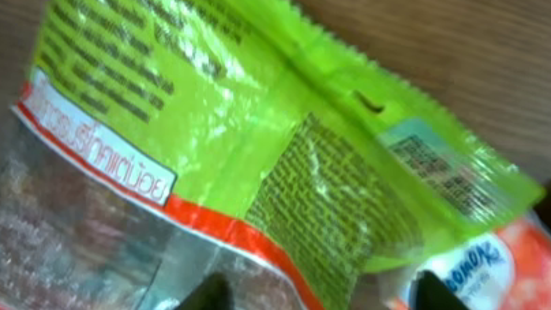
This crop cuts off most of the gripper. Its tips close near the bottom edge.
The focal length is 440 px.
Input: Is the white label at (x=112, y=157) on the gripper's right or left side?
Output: left
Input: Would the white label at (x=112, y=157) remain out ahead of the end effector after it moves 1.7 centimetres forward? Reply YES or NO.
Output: YES
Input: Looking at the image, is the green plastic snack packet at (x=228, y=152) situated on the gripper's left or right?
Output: left
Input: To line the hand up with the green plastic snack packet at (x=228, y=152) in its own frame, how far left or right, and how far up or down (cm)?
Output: left by 2.3 centimetres and up by 2.1 centimetres
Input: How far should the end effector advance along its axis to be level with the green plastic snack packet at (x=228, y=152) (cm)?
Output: approximately 2.7 centimetres
